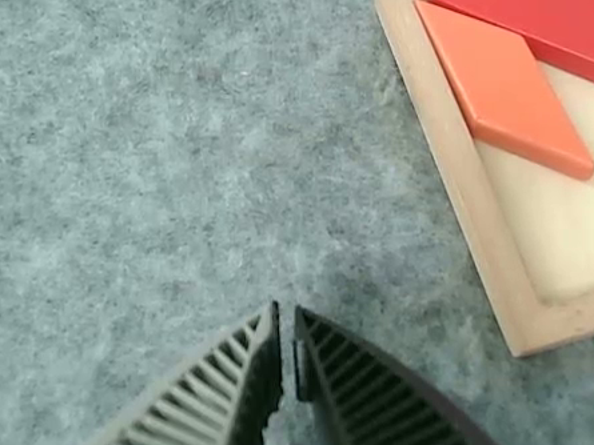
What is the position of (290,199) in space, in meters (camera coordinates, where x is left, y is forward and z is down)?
(0.002, 0.192, -0.007)

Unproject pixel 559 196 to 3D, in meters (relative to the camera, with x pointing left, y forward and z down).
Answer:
(-0.079, 0.178, -0.008)

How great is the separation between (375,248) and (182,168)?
6.7cm

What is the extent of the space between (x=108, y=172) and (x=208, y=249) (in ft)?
0.139

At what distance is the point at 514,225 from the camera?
0.176 m

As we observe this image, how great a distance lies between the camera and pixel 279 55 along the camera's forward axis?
0.677ft

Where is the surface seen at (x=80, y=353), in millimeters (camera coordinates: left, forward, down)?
(63, 183, 39)

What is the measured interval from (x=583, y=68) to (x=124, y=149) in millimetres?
150

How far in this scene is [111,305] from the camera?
18.7 cm

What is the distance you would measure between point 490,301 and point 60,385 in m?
0.125

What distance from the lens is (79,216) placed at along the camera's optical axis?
19.6cm

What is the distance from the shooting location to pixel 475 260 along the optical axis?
6.80 inches

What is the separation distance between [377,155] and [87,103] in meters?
0.098

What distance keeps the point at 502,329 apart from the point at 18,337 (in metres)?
0.141

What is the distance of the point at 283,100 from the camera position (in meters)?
0.202

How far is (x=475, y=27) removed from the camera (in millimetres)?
193

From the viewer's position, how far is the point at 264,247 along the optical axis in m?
0.188

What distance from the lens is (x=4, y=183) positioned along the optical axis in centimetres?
20.1
